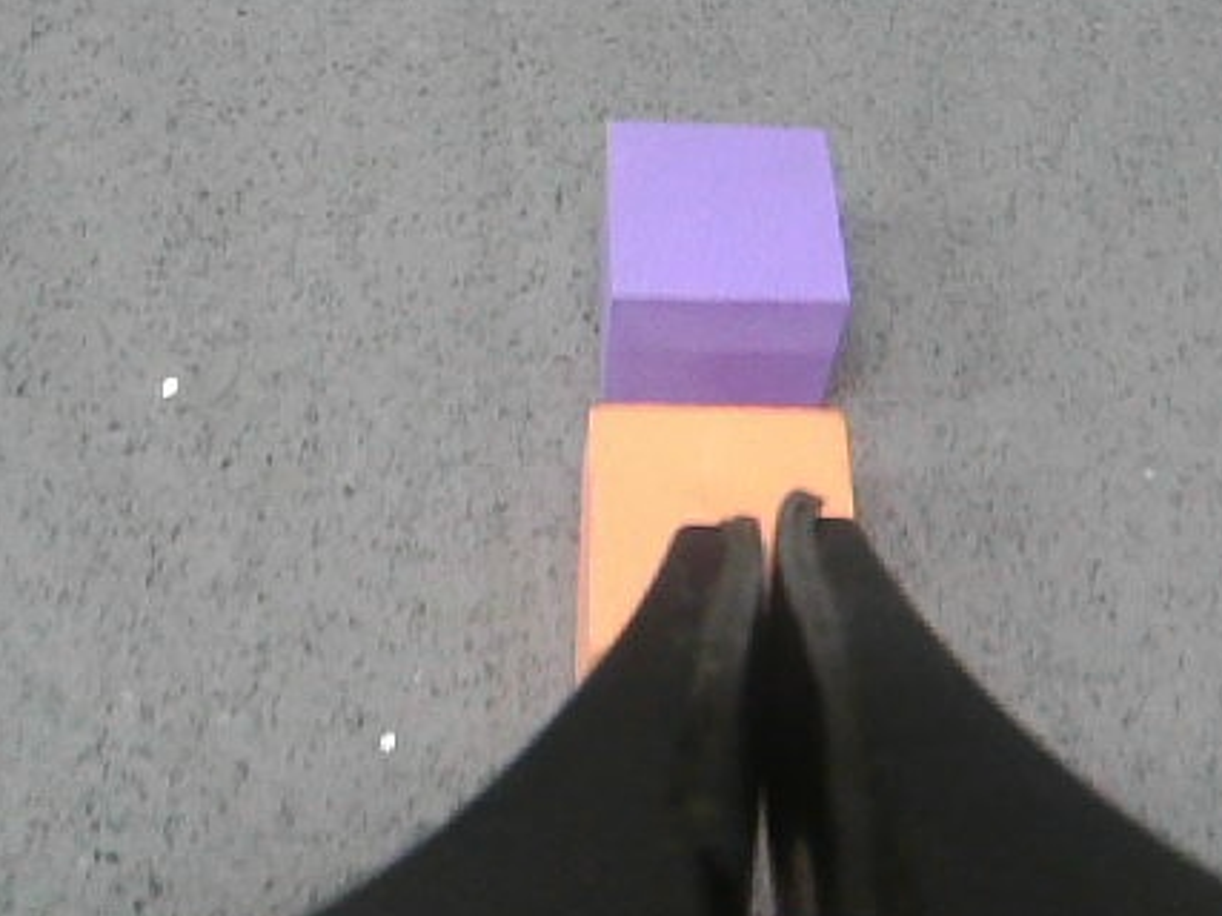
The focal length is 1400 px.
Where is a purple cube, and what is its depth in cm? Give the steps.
Position in the image: (725, 281)
Endpoints: (604, 260), (845, 266)
Span in the image = √((845 − 604)² + (266 − 260)²) = 241 px
Real span ≈ 6.1 cm
Distance from the camera = focal length × real span / span in the image = 1400 × 6.1 / 241 = 35.4 cm
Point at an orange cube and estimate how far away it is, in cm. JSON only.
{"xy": [668, 468], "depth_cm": 31.5}
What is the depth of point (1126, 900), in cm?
6.6
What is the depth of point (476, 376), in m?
0.39
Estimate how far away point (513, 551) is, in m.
0.36
